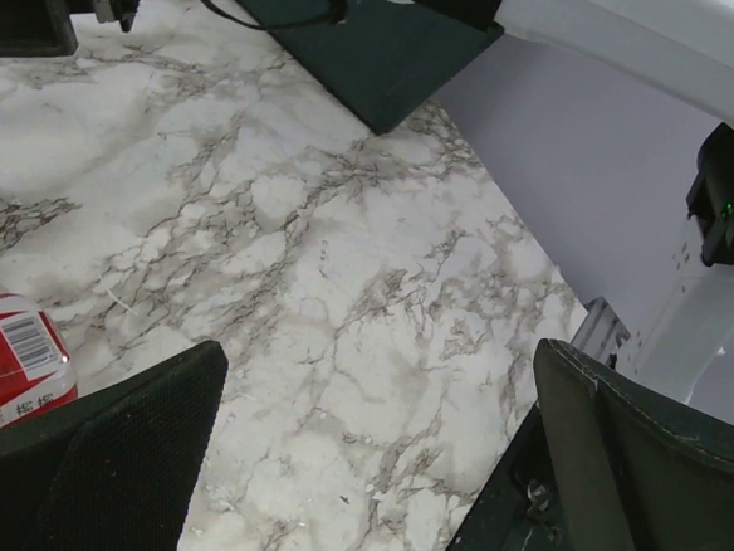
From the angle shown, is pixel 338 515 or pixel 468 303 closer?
pixel 338 515

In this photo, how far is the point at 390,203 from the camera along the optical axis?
0.617m

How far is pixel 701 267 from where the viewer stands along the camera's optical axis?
353 mm

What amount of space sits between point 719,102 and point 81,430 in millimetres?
311

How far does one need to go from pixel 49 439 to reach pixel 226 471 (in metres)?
0.309

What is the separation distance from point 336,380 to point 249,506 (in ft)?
0.409

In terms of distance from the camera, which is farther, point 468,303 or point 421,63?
point 468,303

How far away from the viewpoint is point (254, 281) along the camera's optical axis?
0.454 m

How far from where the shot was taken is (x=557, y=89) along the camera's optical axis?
0.743 metres

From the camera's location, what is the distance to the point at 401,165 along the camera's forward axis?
666 mm

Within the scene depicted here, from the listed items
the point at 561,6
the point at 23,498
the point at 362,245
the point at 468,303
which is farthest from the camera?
the point at 468,303

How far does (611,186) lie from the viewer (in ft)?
2.468

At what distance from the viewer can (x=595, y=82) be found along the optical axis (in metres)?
0.712

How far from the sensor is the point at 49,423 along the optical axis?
0.298ft

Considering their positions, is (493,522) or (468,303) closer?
(493,522)

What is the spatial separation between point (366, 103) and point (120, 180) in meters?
0.308

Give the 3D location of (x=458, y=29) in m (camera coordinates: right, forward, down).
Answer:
(0.090, 0.534, -0.243)

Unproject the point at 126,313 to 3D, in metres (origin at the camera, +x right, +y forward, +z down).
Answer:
(-0.162, 0.377, 0.026)

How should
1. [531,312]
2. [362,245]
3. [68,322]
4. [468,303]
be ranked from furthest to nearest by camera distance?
[531,312], [468,303], [362,245], [68,322]

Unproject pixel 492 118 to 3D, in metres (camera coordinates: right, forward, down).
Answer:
(0.189, 0.811, -0.235)

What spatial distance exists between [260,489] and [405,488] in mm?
130

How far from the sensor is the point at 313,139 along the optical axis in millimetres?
587

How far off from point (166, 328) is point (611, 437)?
1.135 feet
